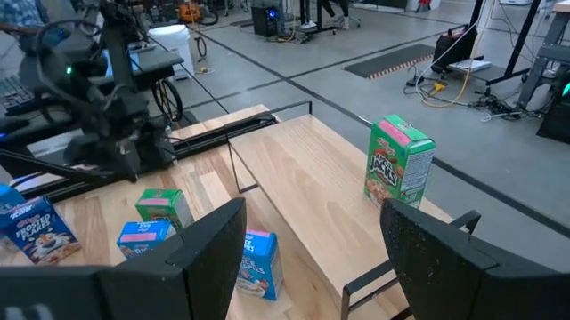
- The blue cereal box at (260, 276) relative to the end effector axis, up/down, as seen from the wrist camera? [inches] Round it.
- 10 in down
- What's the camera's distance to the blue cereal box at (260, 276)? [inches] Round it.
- 17 in
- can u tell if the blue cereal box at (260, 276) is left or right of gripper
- Left
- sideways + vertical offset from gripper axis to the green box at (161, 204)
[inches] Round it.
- 9 in left, 7 in down
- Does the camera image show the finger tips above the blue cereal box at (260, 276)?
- Yes
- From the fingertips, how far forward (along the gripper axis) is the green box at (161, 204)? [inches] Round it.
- 13 in
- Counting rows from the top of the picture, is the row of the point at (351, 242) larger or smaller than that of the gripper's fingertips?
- Larger
